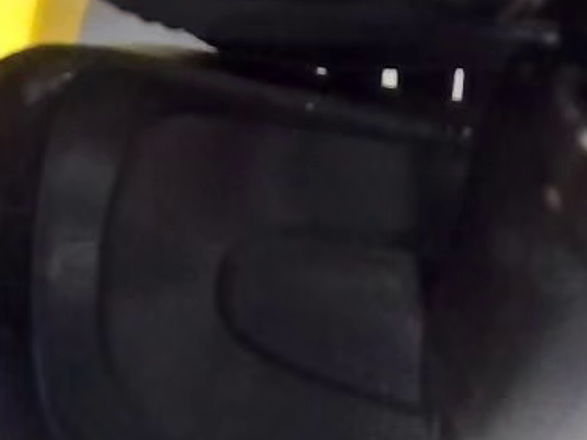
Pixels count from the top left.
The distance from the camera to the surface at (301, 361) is 0.128 m.
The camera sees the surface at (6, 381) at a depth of 0.142 m.
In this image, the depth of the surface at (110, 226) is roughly 0.131 m.
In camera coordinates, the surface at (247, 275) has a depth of 0.124 m.
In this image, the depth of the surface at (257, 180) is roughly 0.116 m.
